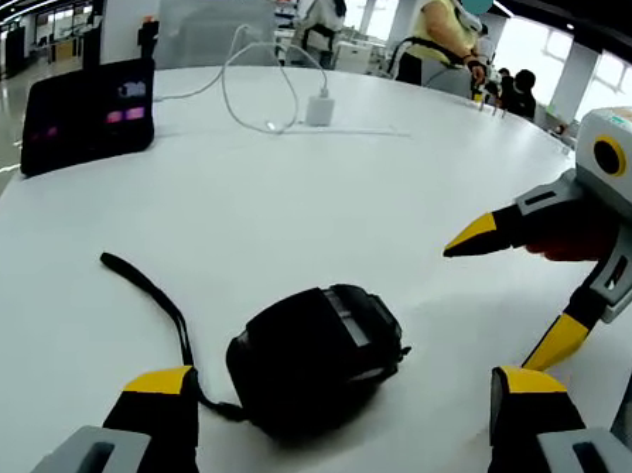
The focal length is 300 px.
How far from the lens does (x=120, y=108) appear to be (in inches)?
13.29

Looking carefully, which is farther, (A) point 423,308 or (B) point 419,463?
(A) point 423,308

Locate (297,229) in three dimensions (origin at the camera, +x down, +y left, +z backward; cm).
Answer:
(-0.7, 1.8, -29.8)

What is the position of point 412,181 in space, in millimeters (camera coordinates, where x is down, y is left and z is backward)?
(-82, -141, -423)

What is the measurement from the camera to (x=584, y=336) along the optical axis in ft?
0.383

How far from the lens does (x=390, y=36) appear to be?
513.3 cm

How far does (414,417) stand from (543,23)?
636.0cm

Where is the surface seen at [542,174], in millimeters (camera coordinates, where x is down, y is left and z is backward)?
(-177, -624, -648)

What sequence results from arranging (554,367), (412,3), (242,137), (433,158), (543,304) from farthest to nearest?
(412,3) → (433,158) → (242,137) → (543,304) → (554,367)

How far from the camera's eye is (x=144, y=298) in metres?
0.205

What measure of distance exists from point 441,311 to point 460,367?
5.7 centimetres

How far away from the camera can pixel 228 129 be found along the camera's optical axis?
1.512 ft

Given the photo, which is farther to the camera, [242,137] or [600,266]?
[242,137]

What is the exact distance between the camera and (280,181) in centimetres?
36.1

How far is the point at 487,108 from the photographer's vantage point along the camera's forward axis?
134.2cm

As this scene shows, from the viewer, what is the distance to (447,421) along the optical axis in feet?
0.539

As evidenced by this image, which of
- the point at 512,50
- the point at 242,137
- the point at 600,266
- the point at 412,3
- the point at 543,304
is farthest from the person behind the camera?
the point at 412,3

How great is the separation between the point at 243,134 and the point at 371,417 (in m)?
0.427

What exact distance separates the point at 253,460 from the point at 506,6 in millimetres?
6788

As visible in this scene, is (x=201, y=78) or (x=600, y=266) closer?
(x=600, y=266)

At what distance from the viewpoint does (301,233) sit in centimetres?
29.5

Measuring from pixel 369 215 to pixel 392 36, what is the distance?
21.396ft

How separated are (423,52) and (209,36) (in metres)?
1.013
